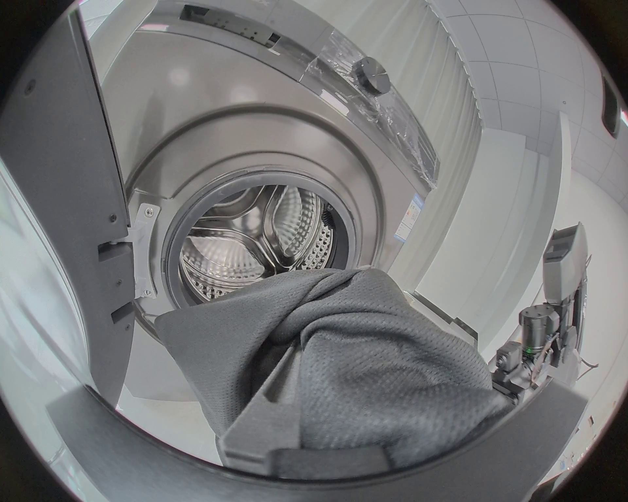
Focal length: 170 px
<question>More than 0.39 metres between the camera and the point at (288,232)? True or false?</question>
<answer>true</answer>
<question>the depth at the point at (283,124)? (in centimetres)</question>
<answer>16.8</answer>
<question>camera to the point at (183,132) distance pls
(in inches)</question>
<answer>4.8</answer>
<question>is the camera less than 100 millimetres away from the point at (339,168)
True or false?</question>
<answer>false</answer>
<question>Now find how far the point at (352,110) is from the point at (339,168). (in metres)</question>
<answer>0.083</answer>
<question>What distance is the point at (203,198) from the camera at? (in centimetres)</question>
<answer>16.5</answer>
